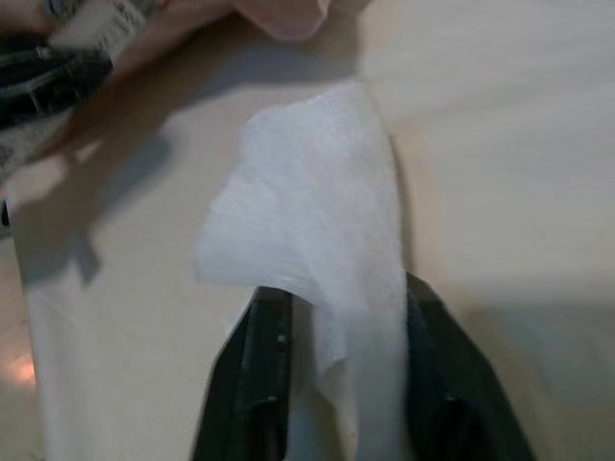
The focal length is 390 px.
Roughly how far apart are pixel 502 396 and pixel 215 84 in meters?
0.173

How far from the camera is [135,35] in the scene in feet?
0.512

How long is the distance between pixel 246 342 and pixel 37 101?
13.3 cm

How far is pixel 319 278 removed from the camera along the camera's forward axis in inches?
3.09

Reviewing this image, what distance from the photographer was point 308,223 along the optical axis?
0.278ft

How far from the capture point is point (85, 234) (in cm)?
18.4

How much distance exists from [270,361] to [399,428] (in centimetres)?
2.7

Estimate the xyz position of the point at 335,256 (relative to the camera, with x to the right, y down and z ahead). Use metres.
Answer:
(0.006, 0.006, 0.080)

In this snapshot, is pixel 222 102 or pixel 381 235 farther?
pixel 222 102

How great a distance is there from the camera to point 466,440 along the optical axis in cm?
6.3

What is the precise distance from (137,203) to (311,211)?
0.122m

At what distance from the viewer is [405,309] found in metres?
0.076

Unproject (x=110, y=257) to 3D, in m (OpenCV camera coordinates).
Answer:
(-0.087, 0.014, 0.170)

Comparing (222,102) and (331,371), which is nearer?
(331,371)

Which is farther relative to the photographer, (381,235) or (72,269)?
(72,269)

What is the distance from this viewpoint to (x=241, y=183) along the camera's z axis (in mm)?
99

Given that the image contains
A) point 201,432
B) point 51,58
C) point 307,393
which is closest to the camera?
point 201,432

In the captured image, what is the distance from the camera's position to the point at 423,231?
10.3 cm

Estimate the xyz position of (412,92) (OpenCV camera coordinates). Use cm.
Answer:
(3.5, -4.5, 13.0)

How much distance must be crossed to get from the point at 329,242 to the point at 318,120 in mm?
36

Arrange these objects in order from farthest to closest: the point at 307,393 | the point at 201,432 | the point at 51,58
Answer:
the point at 51,58 > the point at 307,393 > the point at 201,432

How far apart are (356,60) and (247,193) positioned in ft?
0.283

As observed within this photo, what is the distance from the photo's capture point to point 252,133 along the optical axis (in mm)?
105
